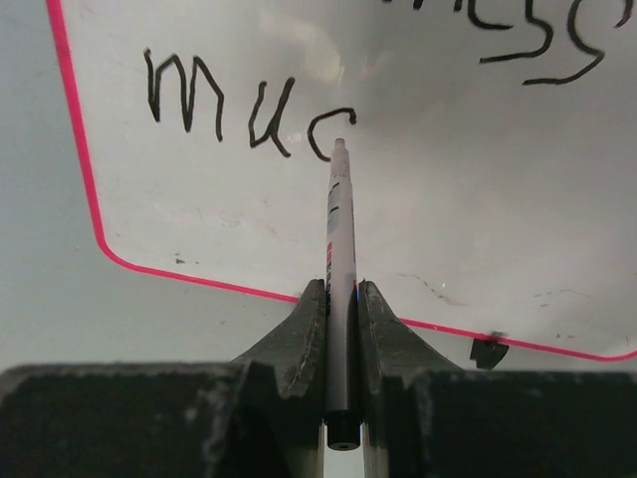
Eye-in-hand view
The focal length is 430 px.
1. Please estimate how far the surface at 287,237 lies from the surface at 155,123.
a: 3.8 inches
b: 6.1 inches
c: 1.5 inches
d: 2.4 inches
a
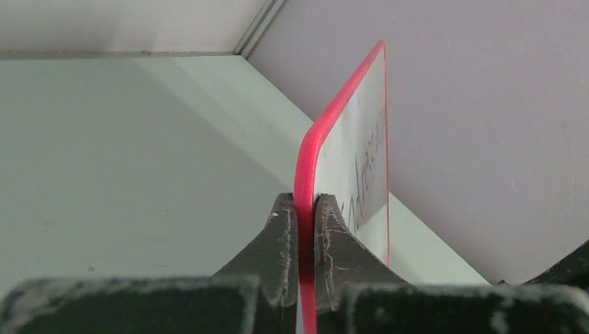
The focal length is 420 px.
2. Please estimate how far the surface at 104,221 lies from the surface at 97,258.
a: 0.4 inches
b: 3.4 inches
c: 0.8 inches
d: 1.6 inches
d
